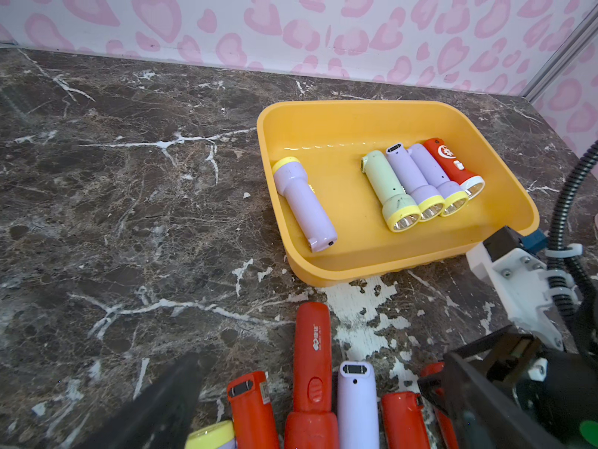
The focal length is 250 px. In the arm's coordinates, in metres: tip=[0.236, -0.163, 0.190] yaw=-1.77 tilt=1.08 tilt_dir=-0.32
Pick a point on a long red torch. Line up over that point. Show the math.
Long red torch: at (310, 388)
Spot straight below the gripper: (279, 389)
Offset right in the image ≈ 0.024 m
Offset up in the image ≈ 0.000 m
Image right, in the arm's axes = (cos(yaw), sin(yaw)) = (cos(-1.77), sin(-1.77)) = (-0.198, -0.980)
Image up, in the arm's axes = (-sin(yaw), cos(yaw)) = (0.980, -0.198)
Move = offset right · image right + offset up · image up = 0.024 · (-0.198, -0.980) + 0.000 · (0.980, -0.198) = (-0.005, -0.024) m
Target = tip + move = (0.236, -0.163) + (-0.005, -0.024) = (0.231, -0.187) m
Length of the move = √((-0.005)² + (-0.024)²) = 0.025 m
Lined up already (within 0.02 m)? 0.025 ≥ 0.02, so no
